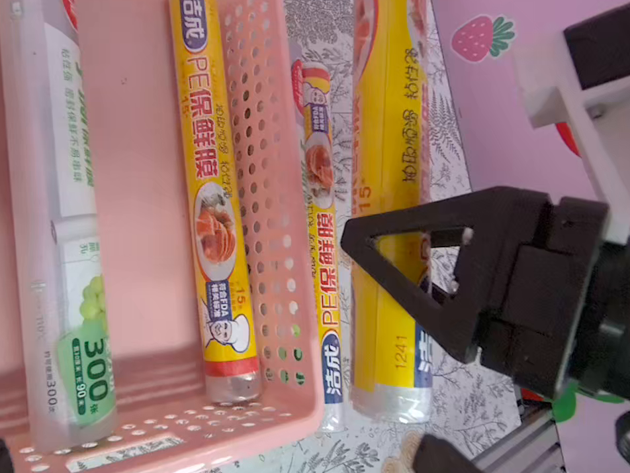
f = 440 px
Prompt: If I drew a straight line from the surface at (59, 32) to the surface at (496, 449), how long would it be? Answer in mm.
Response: Close to 615 mm.

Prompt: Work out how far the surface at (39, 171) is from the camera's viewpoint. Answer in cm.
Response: I'd estimate 22.7 cm.

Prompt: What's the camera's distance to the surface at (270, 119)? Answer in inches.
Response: It's roughly 13.2 in from the lens.

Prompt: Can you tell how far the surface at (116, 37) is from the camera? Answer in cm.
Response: Looks like 31.0 cm.

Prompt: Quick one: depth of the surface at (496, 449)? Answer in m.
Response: Around 0.596 m.

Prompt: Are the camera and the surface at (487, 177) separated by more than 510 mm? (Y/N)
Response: Y.

